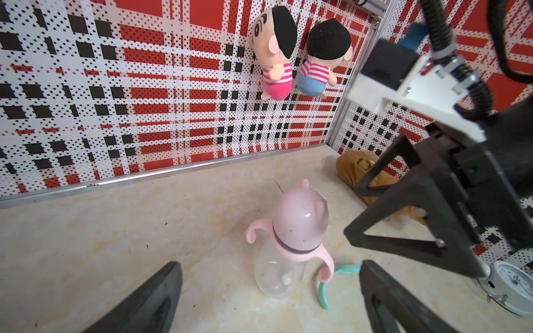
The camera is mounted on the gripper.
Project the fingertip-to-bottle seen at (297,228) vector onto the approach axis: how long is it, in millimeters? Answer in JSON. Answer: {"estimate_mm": 95}
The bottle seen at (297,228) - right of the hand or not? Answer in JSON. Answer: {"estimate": true}
